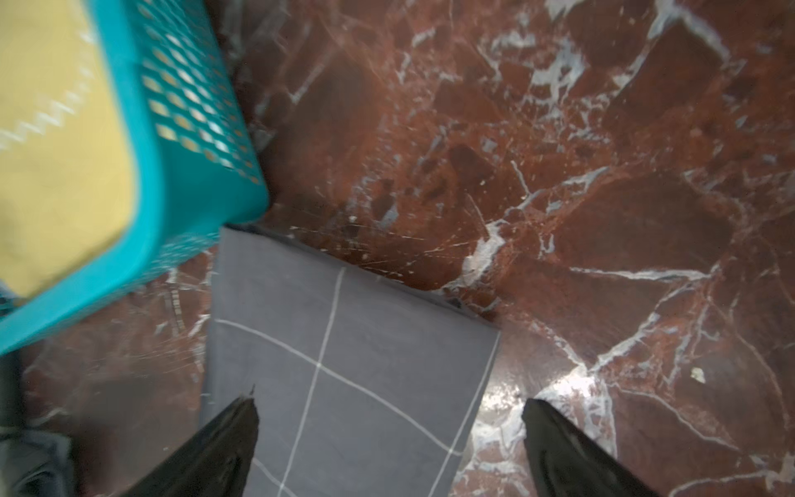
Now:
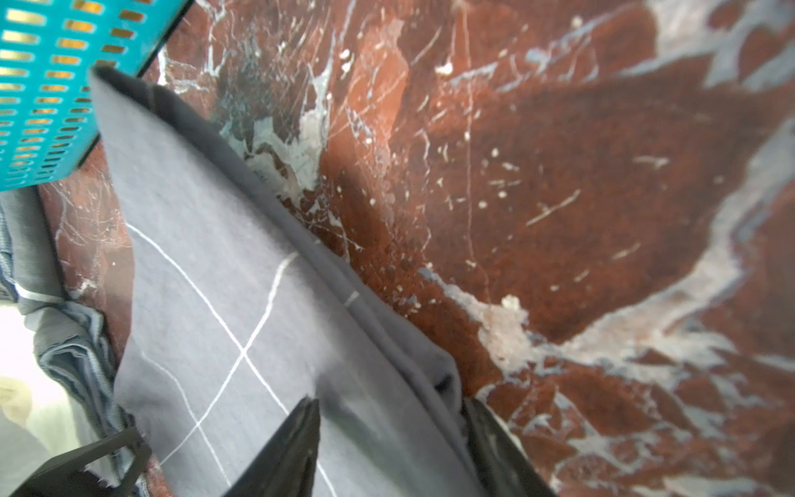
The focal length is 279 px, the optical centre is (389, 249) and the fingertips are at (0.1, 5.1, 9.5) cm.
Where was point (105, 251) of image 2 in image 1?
[90, 382]
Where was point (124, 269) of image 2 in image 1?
[109, 395]
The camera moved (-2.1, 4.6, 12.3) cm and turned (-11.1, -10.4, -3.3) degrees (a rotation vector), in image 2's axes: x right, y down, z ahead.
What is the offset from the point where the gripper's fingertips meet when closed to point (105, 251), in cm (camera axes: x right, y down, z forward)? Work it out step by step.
Same point in image 1: (90, 382)
Lens distortion: small
Without the rotation = (90, 382) rotated by (11.1, 10.4, 3.3) degrees = (190, 294)
Disparity in x = 190 − 105 = 85 px
Pixels from centre = 190 − 389 = -199 px
Depth = (focal length × move right − pixels from centre × move ahead) ÷ disparity = (279 × (-2.1) − (-199) × 12.3) ÷ 85 = (-585.9 − (-2447.7)) ÷ 85 = 1861.8 ÷ 85 = 21.9 cm
Right of the camera = (x − centre x) × depth ÷ focal length = (105 − 389) × 21.9 ÷ 279 = -22.3 cm
Down from the camera = (y − centre y) × depth ÷ focal length = (251 − 249) × 21.9 ÷ 279 = 0.2 cm
From the fingertips = (right, down, depth) − fingertips = (-22.3, 0.2, 21.9) − (0.1, 5.1, 9.5) = (-22.4, -4.9, 12.4) cm
Between the fingers? no
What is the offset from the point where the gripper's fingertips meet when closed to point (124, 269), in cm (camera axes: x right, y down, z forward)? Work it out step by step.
Same point in image 1: (109, 395)
Lens distortion: small
Without the rotation = (109, 395) rotated by (11.1, 10.4, 3.3) degrees = (205, 306)
Disparity in x = 205 − 124 = 81 px
Pixels from centre = 205 − 389 = -184 px
Depth = (focal length × move right − pixels from centre × move ahead) ÷ disparity = (279 × (-2.1) − (-184) × 12.3) ÷ 81 = (-585.9 − (-2263.2)) ÷ 81 = 1677.3 ÷ 81 = 20.7 cm
Right of the camera ≈ -19.7 cm
Down from the camera ≈ 1.3 cm
From the fingertips = (right, down, depth) − fingertips = (-19.7, 1.3, 20.7) − (0.1, 5.1, 9.5) = (-19.8, -3.8, 11.2) cm
Between the fingers? no
